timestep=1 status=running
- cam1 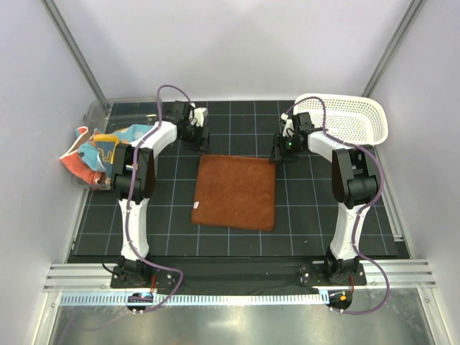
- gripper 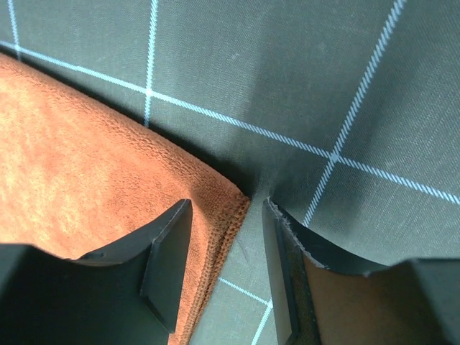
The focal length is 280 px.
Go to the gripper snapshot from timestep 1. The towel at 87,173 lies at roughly 18 centimeters from the camera.
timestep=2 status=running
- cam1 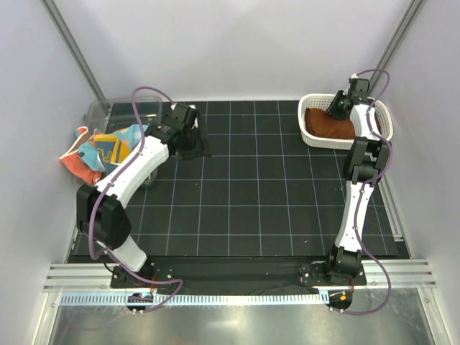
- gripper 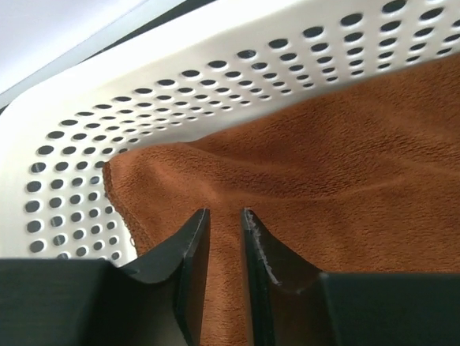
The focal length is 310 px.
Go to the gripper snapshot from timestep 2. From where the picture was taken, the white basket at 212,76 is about 13 centimeters away.
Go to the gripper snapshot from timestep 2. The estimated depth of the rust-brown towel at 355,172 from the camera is 16 centimeters.
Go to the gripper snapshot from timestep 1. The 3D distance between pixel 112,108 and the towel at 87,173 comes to 5 centimeters.
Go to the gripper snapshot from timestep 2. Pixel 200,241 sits 11 centimeters from the camera.
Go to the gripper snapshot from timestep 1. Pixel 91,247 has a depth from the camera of 21 centimeters.
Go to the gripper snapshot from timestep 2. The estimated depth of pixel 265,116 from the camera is 18 centimeters.
